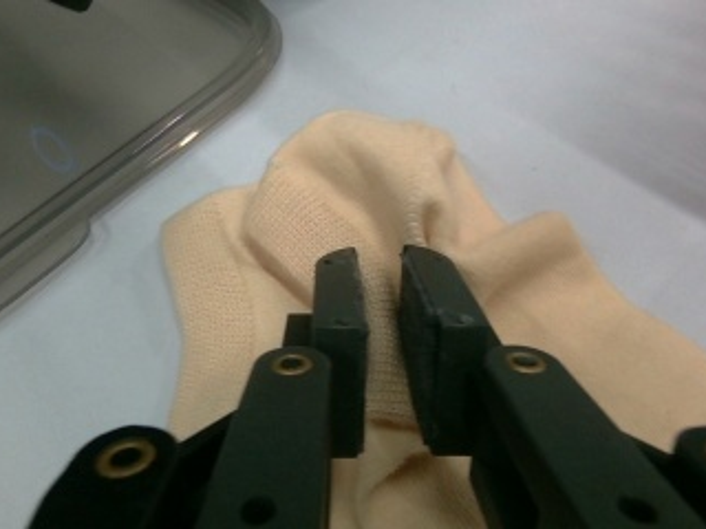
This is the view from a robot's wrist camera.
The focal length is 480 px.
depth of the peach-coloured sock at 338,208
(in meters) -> 0.103
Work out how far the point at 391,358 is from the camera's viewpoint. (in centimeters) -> 8.9
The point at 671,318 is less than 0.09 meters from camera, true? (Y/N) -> N
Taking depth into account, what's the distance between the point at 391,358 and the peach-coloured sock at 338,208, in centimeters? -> 3.4
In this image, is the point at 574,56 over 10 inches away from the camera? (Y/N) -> N
